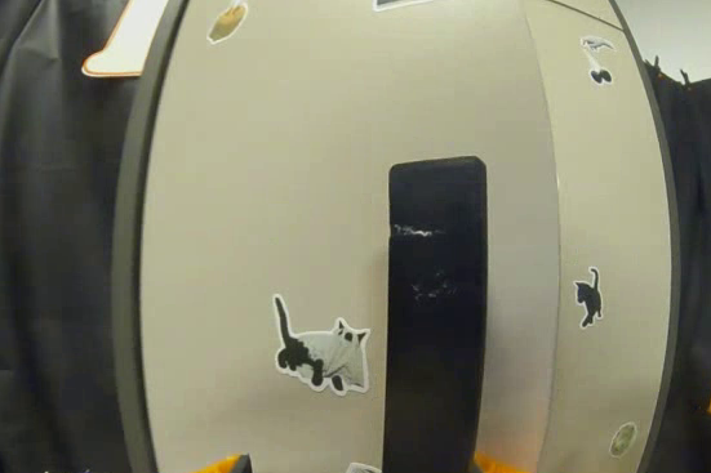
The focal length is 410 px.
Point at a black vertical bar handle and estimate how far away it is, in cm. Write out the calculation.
Position in the image: (439, 187)
Endpoints: (388, 348), (485, 351)
Apparent size = sqrt((485 - 388)**2 + (351 - 348)**2) = 97 px
Real size ~ 3.0 cm
Depth = focal length * real size / apparent size = 410 * 3.0 / 97 = 12.7 cm
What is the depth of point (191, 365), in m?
0.214
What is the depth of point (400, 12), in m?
0.152
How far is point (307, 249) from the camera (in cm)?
17.5
